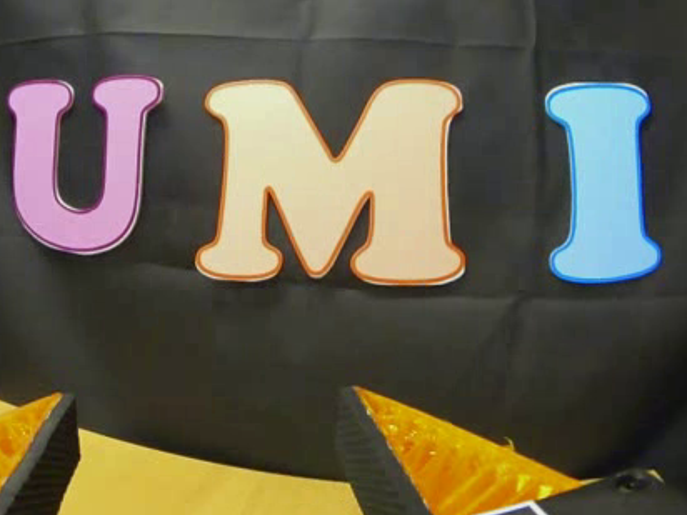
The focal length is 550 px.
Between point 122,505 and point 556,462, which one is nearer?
point 122,505

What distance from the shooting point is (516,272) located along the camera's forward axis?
2.138 feet

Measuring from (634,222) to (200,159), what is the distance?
58.0 centimetres

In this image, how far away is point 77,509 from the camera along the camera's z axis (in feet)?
1.711

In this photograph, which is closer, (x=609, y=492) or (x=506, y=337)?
(x=609, y=492)

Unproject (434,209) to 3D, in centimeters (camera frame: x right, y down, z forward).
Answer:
(11.3, -6.5, 66.4)

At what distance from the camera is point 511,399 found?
2.151ft

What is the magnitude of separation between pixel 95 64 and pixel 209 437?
65.7 centimetres

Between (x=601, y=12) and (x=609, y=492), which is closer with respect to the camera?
(x=609, y=492)

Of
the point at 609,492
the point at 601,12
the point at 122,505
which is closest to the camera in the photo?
the point at 609,492

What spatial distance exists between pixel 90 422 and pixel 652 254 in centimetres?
83.1

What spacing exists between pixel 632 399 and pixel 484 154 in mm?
420

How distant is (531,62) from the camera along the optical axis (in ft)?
2.157

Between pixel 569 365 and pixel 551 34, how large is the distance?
0.480 m

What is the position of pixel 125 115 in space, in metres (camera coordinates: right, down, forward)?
(-0.305, -0.231, 0.715)

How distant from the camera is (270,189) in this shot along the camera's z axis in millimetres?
689

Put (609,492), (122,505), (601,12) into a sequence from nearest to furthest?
(609,492), (122,505), (601,12)

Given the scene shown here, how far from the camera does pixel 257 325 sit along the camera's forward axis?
2.278 feet

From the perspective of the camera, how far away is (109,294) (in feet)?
2.371

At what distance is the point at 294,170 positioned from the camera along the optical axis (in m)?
0.686

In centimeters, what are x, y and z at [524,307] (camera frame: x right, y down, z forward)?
(22.5, 7.2, 65.0)

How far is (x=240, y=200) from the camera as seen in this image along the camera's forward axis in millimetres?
693

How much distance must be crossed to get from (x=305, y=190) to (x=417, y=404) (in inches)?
13.27
